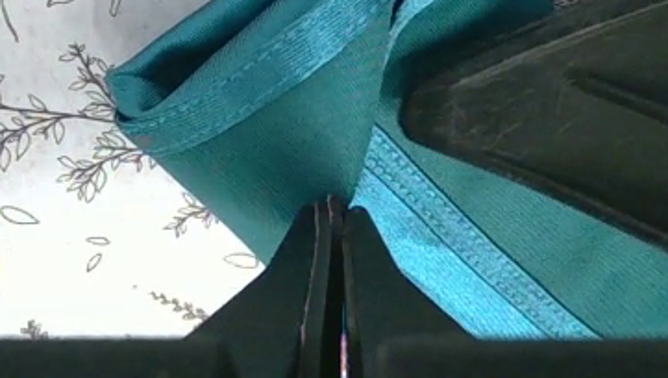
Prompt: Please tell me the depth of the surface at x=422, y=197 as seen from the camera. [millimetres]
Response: 178

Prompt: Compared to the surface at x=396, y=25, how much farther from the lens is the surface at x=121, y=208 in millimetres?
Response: 38

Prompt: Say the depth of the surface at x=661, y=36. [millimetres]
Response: 143

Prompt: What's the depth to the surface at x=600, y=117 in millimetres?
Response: 151

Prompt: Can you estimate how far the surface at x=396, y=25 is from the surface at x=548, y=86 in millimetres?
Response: 32

